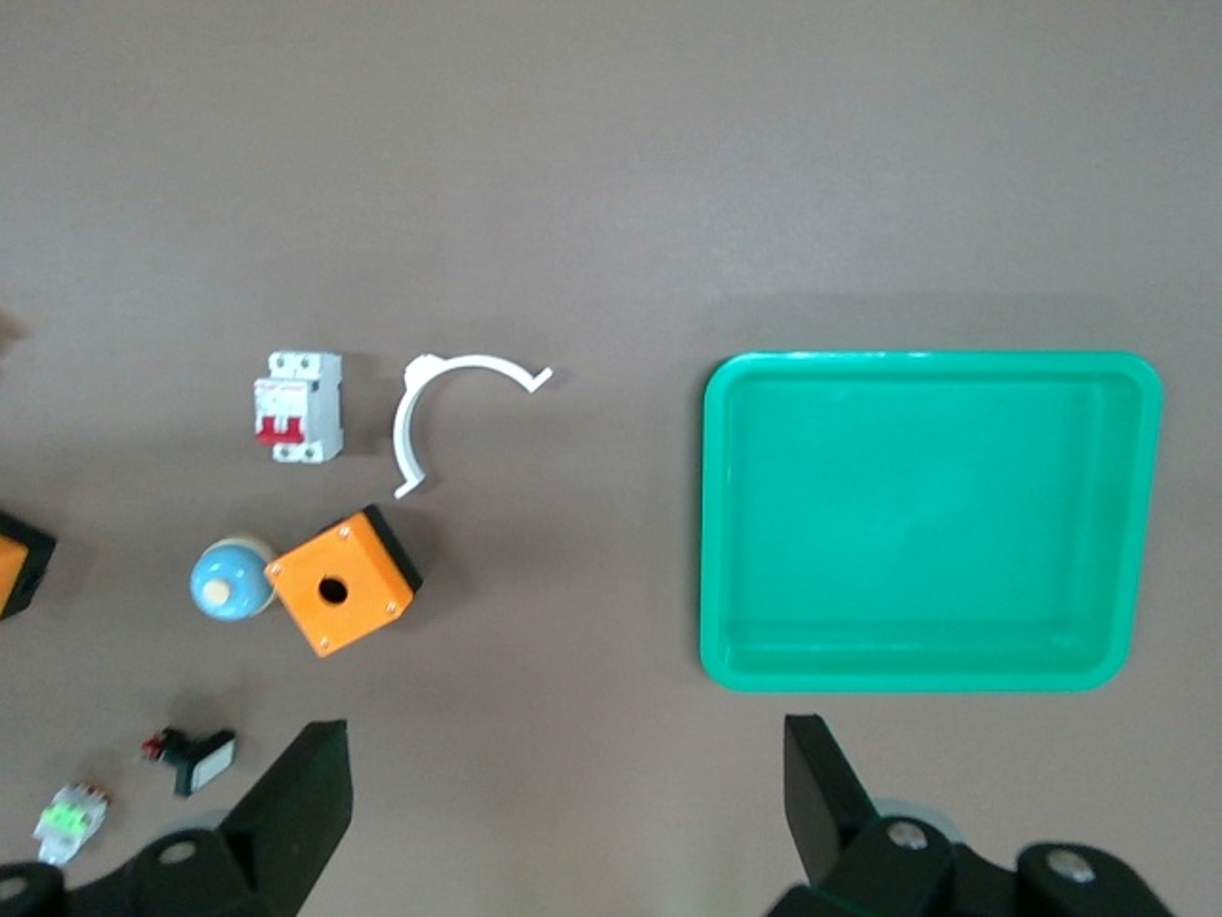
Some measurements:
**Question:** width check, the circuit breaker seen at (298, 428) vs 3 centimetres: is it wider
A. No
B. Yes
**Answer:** B.

